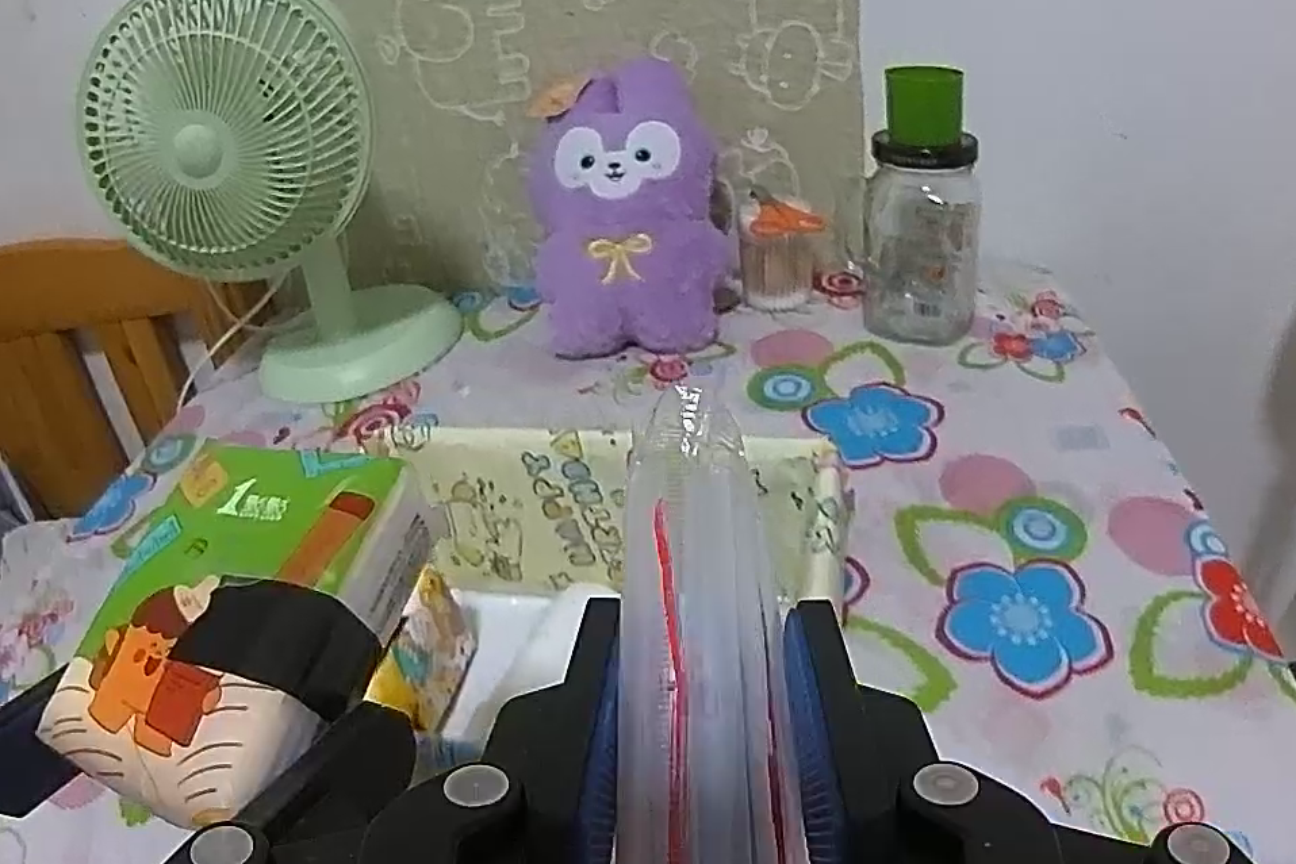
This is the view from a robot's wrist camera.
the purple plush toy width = 12.7cm
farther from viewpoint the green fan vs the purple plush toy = the purple plush toy
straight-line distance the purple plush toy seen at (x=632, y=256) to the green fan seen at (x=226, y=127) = 28.6cm
